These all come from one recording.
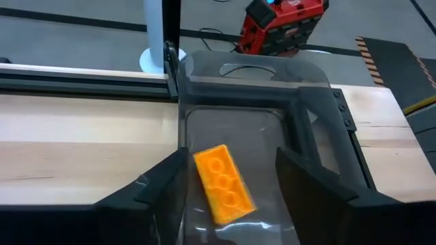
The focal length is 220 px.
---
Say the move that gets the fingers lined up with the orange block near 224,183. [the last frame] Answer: 0.5 centimetres to the left, 6.1 centimetres down
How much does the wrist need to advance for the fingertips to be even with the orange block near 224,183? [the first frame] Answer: approximately 6.4 centimetres
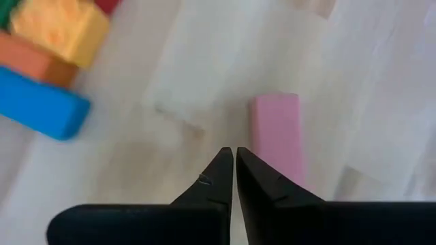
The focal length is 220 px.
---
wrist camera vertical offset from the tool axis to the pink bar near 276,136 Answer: 0.5 centimetres up
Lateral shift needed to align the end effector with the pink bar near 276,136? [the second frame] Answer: 2.3 centimetres to the right
